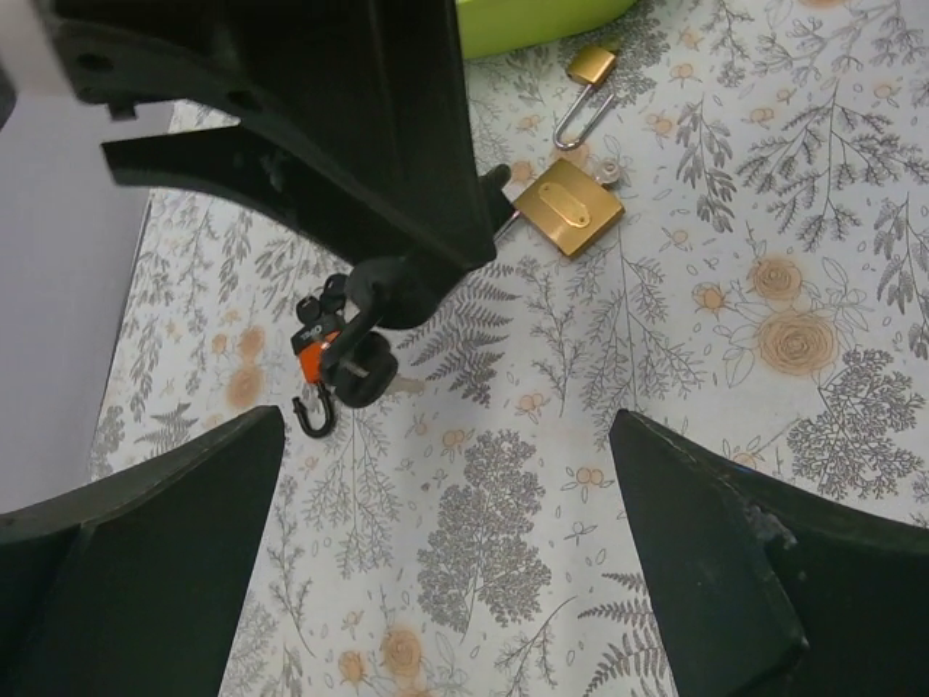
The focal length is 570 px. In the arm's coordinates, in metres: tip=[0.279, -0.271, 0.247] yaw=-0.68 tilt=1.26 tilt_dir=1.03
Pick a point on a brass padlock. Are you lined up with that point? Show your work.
Brass padlock: pixel (566, 204)
Going straight down, the gripper lands at: (601, 502)
Gap right in the picture: about -0.004 m
Gap up in the picture: about 0.200 m
Picture right, in the arm's axes = (cos(yaw), sin(yaw)) = (cos(-0.68), sin(-0.68)) = (0.778, -0.629)
Picture up, in the arm's axes = (-sin(yaw), cos(yaw)) = (0.629, 0.778)
Move = gap right * picture right + gap up * picture up = -0.004 * (0.778, -0.629) + 0.200 * (0.629, 0.778) = (0.123, 0.158) m
New position = tip + move = (0.279, -0.271) + (0.123, 0.158) = (0.402, -0.113) m
Length of the move = sqrt(0.123^2 + 0.158^2) = 0.200 m
Lined up (within 0.02 m)? 0.200 >= 0.02, so no
